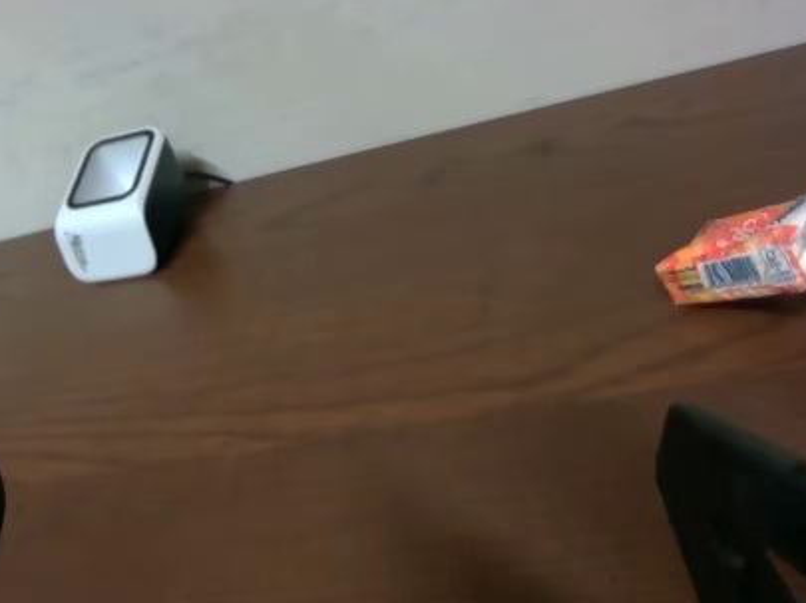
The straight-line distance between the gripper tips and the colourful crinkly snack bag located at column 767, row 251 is 11 inches.
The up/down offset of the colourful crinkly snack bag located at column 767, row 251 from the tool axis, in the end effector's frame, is 2 inches down.
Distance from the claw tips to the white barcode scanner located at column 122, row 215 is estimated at 17 inches.
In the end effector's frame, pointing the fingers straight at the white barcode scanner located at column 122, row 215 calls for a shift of 6 inches left and 5 inches down.
